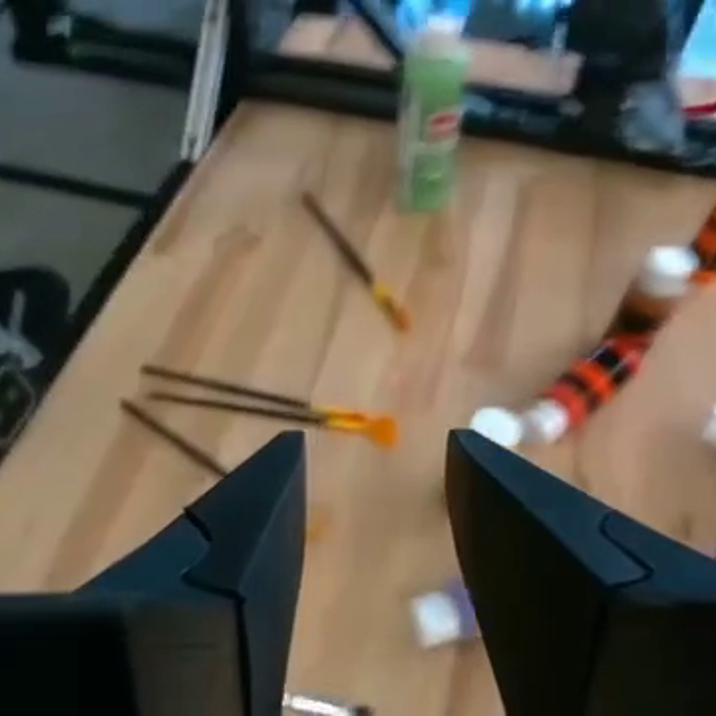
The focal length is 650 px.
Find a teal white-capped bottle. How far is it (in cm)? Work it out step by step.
Location: (436, 62)
Edges: (399, 110), (459, 114)
Size in pixels = sqrt((459 - 399)^2 + (114 - 110)^2) = 60 px
Real size: about 4.7 cm
Depth = focal length * real size / size in pixels = 650 * 4.7 / 60 = 50.9 cm
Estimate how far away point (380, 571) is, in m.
0.395
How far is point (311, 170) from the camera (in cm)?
62.3
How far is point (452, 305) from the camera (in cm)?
51.9
